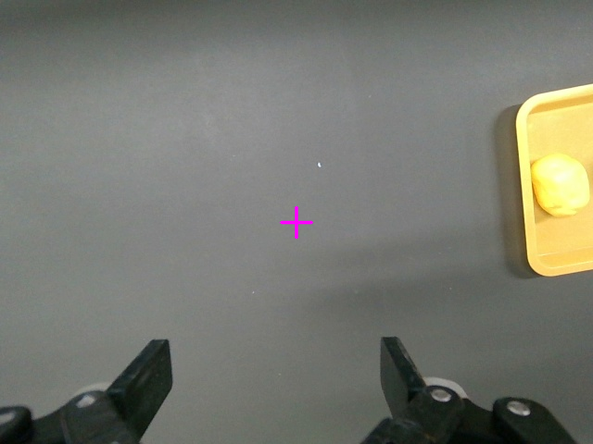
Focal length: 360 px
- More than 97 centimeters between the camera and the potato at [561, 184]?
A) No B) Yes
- A
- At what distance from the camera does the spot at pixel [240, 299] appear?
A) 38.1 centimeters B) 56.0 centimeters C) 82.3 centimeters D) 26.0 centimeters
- B
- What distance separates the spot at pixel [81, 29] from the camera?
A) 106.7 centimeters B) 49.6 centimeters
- B
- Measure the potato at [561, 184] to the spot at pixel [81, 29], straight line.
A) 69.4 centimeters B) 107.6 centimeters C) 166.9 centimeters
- A
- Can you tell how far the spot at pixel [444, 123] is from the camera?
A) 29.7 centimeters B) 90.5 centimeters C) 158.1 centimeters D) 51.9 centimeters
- D
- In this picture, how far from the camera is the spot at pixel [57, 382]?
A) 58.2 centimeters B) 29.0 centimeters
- A
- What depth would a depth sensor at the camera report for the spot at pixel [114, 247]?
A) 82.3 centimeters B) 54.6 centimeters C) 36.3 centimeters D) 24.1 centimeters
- B
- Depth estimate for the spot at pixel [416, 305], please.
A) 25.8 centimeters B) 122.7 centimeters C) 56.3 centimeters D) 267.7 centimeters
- C
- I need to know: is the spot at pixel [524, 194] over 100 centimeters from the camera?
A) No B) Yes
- A
